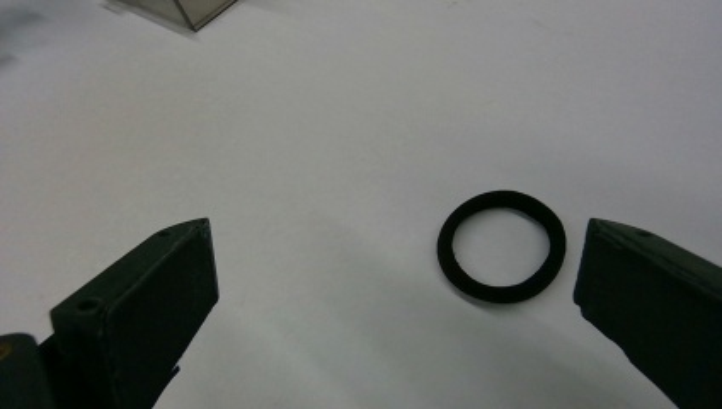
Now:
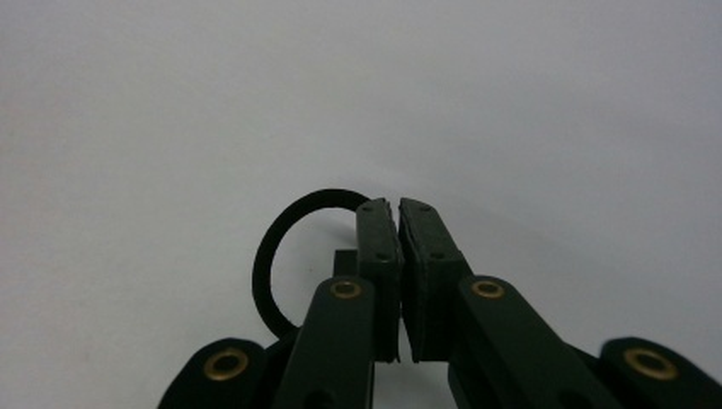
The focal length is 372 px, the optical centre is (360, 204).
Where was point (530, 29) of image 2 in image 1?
[649, 65]
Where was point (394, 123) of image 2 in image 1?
[517, 137]
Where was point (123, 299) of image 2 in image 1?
[274, 260]
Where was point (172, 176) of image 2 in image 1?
[319, 169]
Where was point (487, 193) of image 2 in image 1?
[615, 199]
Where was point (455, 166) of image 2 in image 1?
[579, 174]
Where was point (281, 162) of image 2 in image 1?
[413, 163]
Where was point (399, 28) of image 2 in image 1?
[518, 63]
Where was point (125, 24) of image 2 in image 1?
[285, 60]
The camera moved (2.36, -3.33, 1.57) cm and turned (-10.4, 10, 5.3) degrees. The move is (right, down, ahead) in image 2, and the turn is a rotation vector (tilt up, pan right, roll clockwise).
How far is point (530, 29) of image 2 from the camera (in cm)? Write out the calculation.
In image 1: (649, 65)
Lens distortion: small
Without the rotation = (649, 65) rotated by (10.4, -10, -5.3) degrees = (560, -21)
Parallax in y = -21 - 29 = -50 px
Pixels from centre = -21 - 204 = -225 px
Depth = (focal length × move down - pixels from centre × move ahead) / parallax = (372 × (-3.33) - (-225) × 1.57) / (-50) = (-1238.76 - (-353.25)) / (-50) = -885.51 / (-50) = 17.7 cm
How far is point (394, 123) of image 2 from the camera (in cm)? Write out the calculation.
In image 1: (517, 137)
Lens distortion: small
Without the rotation = (517, 137) rotated by (10.4, -10, -5.3) degrees = (441, 58)
Parallax in y = 58 - 123 = -65 px
Pixels from centre = 58 - 204 = -146 px
Depth = (focal length × move down - pixels from centre × move ahead) / parallax = (372 × (-3.33) - (-146) × 1.57) / (-65) = (-1238.76 - (-229.22)) / (-65) = -1009.54 / (-65) = 15.5 cm
